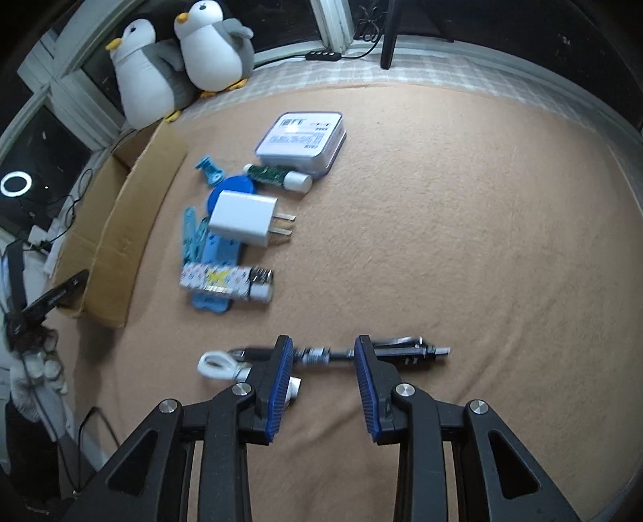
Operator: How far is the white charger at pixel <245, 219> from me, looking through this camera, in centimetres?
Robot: 17.1 cm
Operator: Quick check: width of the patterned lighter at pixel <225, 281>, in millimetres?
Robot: 24 mm
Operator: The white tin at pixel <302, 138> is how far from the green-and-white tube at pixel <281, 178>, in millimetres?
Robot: 42 mm
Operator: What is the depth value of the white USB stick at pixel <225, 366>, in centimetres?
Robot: 15.6 cm
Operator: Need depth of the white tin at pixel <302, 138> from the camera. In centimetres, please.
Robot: 19.2 cm
